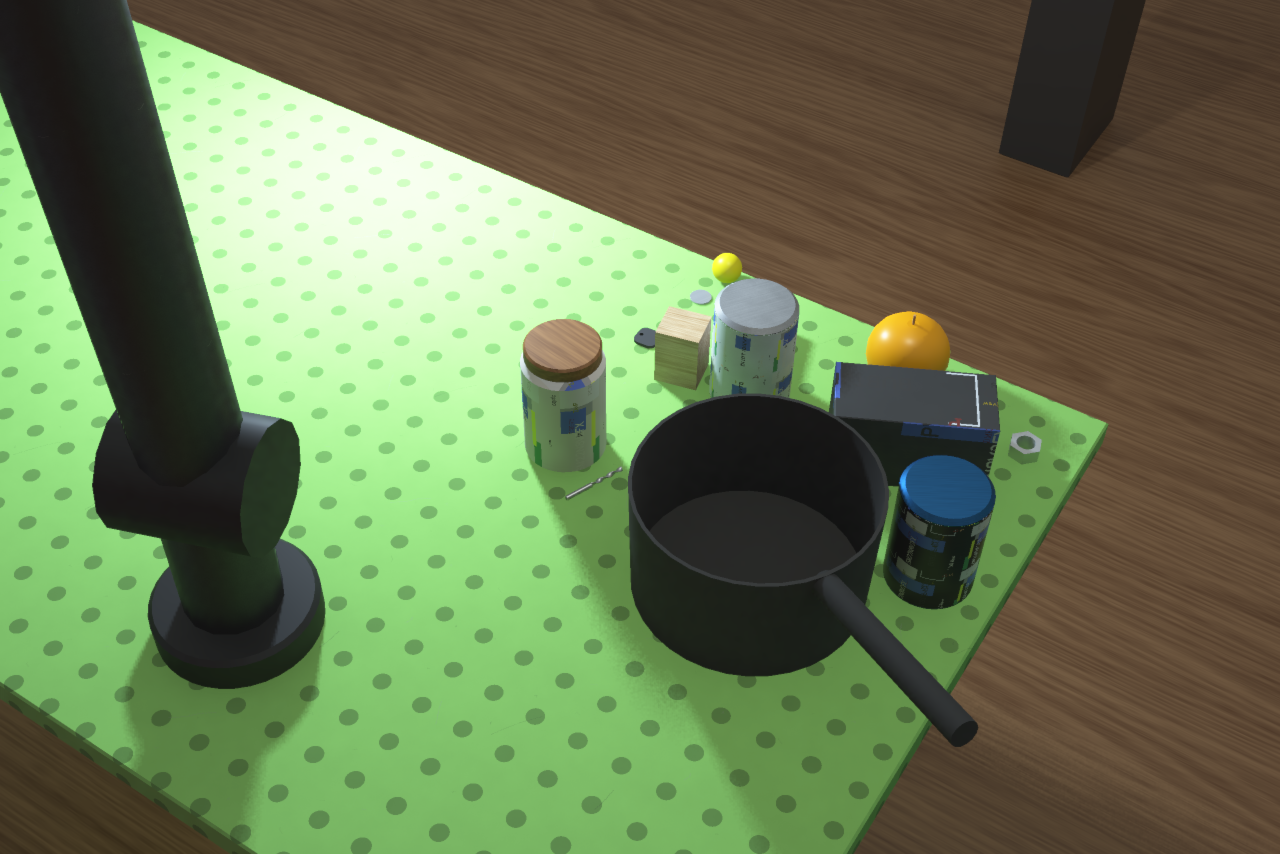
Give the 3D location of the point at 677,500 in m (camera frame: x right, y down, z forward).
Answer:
(0.032, 0.062, 1.299)

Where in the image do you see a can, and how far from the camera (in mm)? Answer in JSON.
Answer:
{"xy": [753, 339], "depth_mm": 1311}

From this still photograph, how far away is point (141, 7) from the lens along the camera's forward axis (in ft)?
10.208

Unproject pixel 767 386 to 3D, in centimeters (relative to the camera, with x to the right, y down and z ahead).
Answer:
(11.3, -3.6, 135.3)

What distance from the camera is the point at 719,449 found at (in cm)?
128.0

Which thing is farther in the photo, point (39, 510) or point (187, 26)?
point (187, 26)

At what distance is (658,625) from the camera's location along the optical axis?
1.198m

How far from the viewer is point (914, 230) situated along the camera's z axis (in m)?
2.634

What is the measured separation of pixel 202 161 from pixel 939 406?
0.851m

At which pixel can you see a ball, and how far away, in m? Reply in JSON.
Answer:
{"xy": [727, 268], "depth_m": 1.497}

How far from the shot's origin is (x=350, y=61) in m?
2.982

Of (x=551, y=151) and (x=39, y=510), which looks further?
(x=551, y=151)

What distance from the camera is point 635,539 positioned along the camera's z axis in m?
1.170

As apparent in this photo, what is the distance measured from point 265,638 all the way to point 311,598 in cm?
4.8

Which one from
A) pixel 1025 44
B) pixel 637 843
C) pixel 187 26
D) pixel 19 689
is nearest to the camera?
pixel 637 843

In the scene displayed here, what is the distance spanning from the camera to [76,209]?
0.866m

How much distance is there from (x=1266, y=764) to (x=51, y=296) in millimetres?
1509

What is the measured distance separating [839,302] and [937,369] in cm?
113.7

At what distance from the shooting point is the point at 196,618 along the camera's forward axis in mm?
1161
